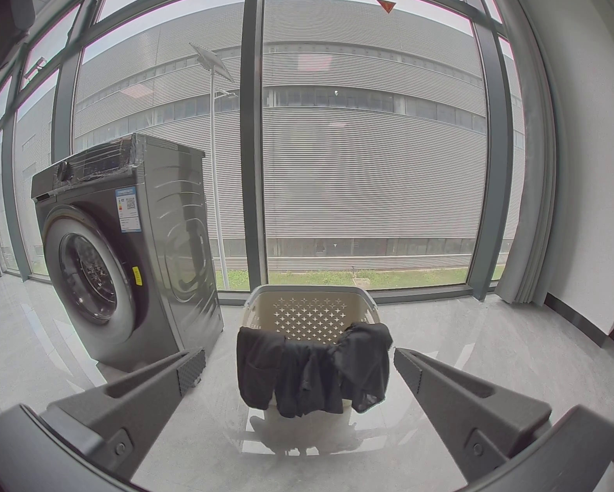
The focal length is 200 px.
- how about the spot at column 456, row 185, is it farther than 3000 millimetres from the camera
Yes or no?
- No.
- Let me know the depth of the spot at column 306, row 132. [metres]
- Around 0.931 metres.
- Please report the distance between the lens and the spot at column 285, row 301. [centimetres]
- Around 68.8 centimetres.
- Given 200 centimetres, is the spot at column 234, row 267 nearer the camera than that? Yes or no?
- Yes.
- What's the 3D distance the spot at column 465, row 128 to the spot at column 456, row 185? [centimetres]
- Around 36.1 centimetres.
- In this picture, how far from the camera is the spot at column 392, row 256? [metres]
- Around 1.163 metres.
